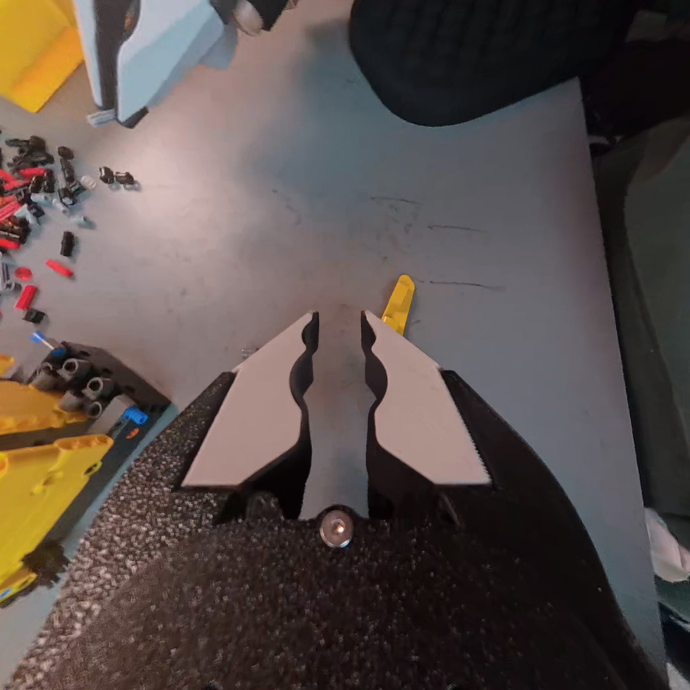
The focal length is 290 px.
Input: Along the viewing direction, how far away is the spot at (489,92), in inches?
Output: Approximately 7.3 inches.
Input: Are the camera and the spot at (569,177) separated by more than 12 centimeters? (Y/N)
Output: Y
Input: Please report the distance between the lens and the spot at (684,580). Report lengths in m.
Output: Around 0.165 meters.
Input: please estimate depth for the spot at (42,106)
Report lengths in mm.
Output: Approximately 208 millimeters.
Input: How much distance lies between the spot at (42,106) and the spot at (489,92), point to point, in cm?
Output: I'd say 31.0 centimeters.
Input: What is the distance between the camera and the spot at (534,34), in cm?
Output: Approximately 18.1 centimeters.
